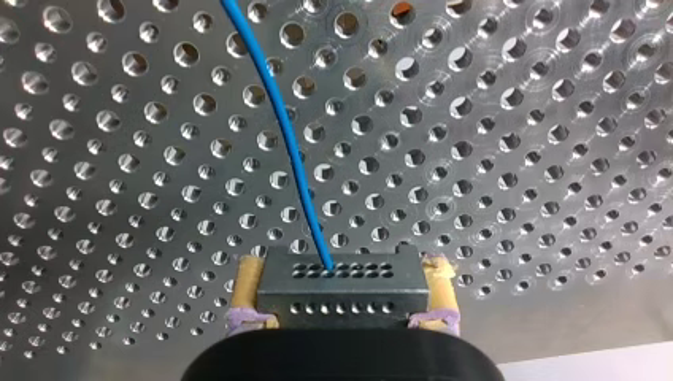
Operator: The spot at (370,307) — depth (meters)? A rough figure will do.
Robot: 0.11 m.
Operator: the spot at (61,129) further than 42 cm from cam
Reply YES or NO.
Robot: NO.
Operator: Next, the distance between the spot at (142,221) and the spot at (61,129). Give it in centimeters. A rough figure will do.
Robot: 5 cm.
